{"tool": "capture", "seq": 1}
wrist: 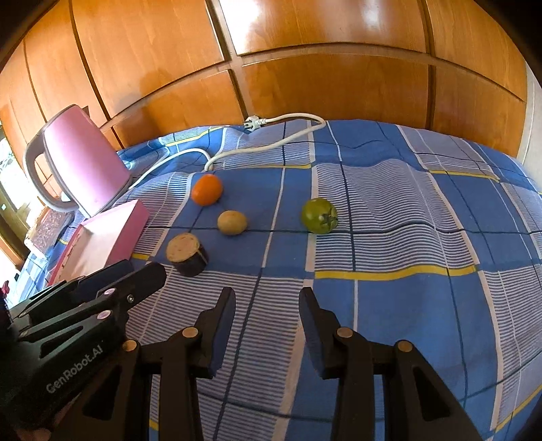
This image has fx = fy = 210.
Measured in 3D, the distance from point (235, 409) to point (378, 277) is 14.4 cm.
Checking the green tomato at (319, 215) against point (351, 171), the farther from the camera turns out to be point (351, 171).
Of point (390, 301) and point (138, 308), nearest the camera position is point (390, 301).
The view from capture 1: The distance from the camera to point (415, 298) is 12.4 cm.
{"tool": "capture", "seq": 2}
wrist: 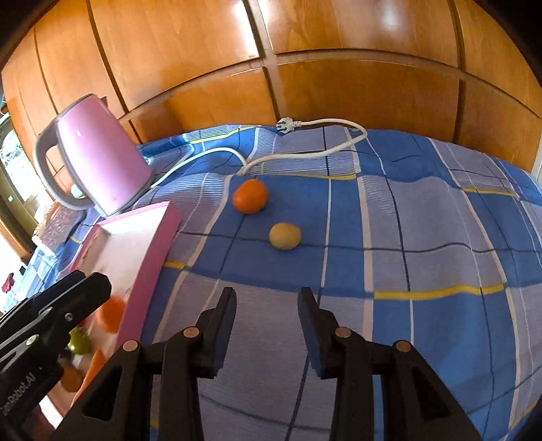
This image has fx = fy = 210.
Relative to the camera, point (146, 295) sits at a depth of 17.5 cm.
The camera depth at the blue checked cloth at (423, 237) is 16.6 cm.
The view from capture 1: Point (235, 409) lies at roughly 10.2 cm from the camera.
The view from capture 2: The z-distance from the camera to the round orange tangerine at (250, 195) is 22.6 cm.
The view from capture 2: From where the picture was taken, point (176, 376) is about 5.2 cm away.
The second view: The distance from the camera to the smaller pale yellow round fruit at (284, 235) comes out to 19.1 cm.
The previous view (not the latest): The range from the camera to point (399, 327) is 11.6 cm.
